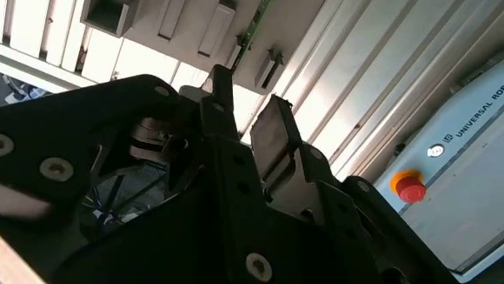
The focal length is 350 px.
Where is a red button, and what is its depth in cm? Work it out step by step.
Pixel: (410, 189)
Edges: (405, 177), (417, 201)
Apparent size = √((417 − 405)² + (201 − 177)²) = 27 px
Real size ≈ 2.9 cm
Distance = focal length × real size ÷ apparent size = 350 × 2.9 ÷ 27 = 37.6 cm
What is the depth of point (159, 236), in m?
0.070
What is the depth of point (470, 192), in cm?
40.5
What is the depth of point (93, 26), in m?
0.308
